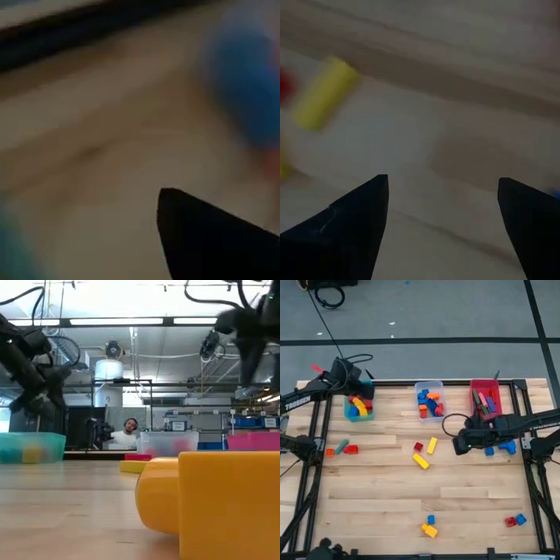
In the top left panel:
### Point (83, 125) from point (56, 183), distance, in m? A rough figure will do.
0.04 meters

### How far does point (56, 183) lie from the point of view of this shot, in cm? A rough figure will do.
23 centimeters

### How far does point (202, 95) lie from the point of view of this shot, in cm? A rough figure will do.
31 centimeters

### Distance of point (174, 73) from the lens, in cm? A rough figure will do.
30 centimeters

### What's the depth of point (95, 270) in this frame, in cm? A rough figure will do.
23 centimeters

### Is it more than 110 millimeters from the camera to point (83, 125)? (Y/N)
Y

